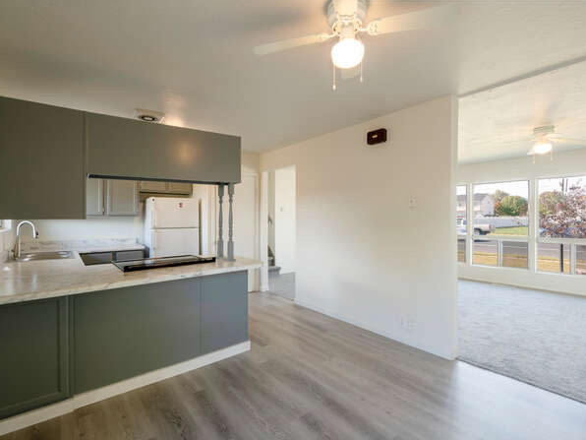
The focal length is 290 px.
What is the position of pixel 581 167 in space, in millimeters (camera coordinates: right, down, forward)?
(4865, -881, 4958)

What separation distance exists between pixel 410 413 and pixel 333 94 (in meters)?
2.61

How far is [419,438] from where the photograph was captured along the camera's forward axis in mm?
1749

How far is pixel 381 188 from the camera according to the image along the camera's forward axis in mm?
3297

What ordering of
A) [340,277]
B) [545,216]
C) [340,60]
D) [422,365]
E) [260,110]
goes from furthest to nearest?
[545,216] → [340,277] → [260,110] → [422,365] → [340,60]

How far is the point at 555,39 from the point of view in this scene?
185 centimetres

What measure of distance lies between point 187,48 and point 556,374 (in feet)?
12.8

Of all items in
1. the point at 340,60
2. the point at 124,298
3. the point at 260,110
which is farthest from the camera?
the point at 260,110

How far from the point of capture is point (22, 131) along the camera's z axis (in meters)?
1.88

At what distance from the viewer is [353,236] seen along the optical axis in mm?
3628

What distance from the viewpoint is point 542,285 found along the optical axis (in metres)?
5.32

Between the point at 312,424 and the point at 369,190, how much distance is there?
2.42m

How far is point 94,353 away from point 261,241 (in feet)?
10.8

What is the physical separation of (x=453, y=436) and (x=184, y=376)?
200cm

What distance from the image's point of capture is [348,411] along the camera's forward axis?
6.55ft

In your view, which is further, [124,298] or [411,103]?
[411,103]

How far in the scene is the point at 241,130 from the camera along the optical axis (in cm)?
379

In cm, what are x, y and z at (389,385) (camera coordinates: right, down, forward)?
(76, 131, 230)

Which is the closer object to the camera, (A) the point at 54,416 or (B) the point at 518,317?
(A) the point at 54,416

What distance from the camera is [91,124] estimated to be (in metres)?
2.14

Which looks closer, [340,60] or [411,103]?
[340,60]

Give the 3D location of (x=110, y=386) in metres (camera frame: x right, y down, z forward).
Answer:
(-1.36, 1.24, 2.13)

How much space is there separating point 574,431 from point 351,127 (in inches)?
127
